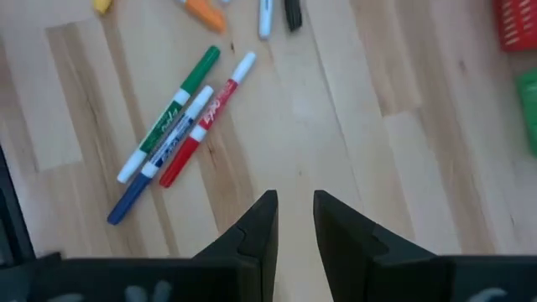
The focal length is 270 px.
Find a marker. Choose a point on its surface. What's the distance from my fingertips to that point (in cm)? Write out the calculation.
Where the fingertips would meet: at (295, 198), depth ≈ 10.9 cm
Marker: at (190, 84), depth ≈ 22.5 cm
Forward = object depth - fingertip depth = 22.5 - 10.9 = 11.6 cm
Right of the fingertips ≈ -7.6 cm
Down from the fingertips ≈ -7.5 cm
Straight-line distance = sqrt(forward^2 + right^2 + down^2) = sqrt(11.6^2 + (-7.6)^2 + (-7.5)^2) = 15.8 cm
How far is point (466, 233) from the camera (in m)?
0.270
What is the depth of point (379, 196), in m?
0.257
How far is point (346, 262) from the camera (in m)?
0.072
